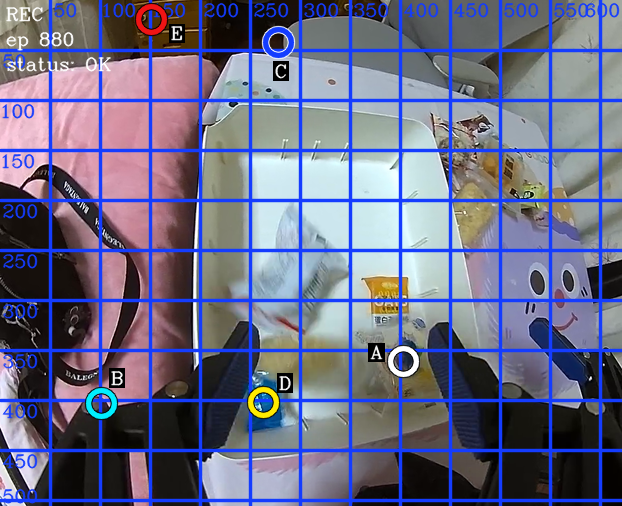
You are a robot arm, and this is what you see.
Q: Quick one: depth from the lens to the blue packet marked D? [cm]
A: 26.2
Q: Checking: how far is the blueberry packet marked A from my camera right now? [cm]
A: 26.7
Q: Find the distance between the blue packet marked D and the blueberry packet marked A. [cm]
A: 13.4
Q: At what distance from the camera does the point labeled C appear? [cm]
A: 136.3
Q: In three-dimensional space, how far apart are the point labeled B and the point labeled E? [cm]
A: 139.5
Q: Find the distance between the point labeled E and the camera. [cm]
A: 87.2
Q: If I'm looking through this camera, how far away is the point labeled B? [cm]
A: 7.2
